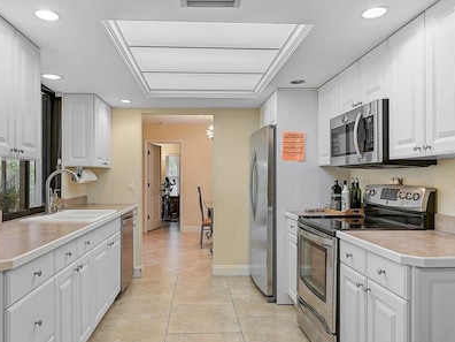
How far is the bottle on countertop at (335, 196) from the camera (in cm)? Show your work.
Opposite edges: (337, 179), (334, 209)
True span ≈ 30.2 cm
Apparent span = sqrt((337 - 334)^2 + (209 - 179)^2) = 30 px
Focal length ≈ 380 px
Depth = focal length * true span / apparent span = 380 * 30.2 / 30 = 382.5 cm
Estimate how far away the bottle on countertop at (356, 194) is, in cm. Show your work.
Opposite edges: (356, 177), (356, 208)
True span ≈ 28.8 cm
Apparent span = 208 - 177 = 31 px
Depth = focal length * true span / apparent span = 380 * 28.8 / 31 = 353.0 cm
